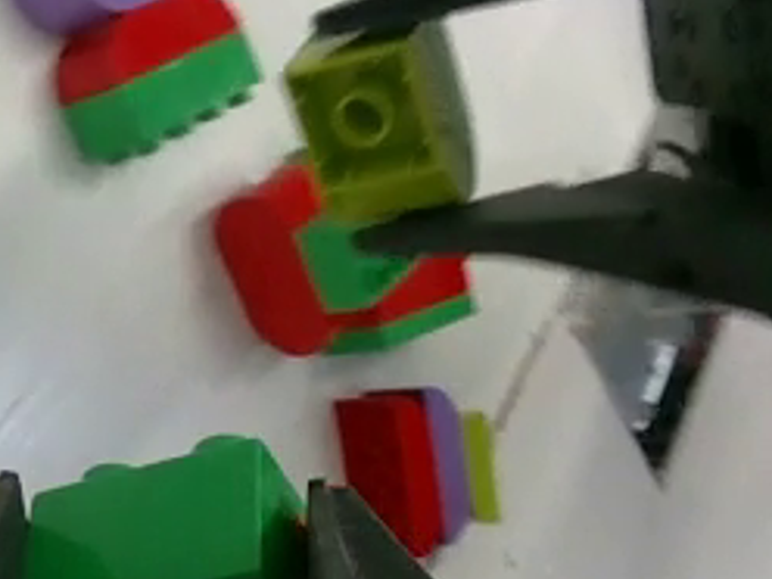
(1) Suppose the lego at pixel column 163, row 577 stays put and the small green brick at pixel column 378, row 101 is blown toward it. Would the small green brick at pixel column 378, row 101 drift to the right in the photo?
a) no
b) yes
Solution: a)
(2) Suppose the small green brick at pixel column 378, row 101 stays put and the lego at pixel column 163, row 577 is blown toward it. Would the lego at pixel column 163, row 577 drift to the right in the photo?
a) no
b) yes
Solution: b)
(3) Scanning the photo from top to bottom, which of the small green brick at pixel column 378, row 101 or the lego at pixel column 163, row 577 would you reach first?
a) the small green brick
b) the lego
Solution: a)
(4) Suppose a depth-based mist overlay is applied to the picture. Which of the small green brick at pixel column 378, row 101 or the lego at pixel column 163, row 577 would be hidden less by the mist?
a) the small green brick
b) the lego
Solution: b)
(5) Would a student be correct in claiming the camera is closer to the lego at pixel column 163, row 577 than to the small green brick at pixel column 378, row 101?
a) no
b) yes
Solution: b)
